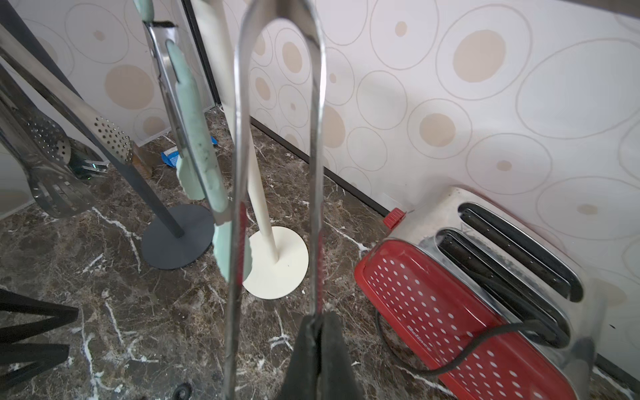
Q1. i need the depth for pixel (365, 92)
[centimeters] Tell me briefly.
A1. Roughly 42.7 cm from the viewpoint.

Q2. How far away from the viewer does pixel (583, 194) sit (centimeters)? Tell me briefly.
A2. Estimated at 30.2 cm.

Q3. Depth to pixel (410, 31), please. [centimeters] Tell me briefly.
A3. Around 32.3 cm.

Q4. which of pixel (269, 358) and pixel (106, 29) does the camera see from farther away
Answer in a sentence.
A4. The farther one is pixel (106, 29).

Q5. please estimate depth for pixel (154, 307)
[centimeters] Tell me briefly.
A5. About 38.9 cm from the camera.

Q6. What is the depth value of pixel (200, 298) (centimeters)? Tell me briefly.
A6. About 40.2 cm from the camera.

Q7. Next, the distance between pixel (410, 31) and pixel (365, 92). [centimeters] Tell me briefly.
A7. Approximately 11.8 cm.

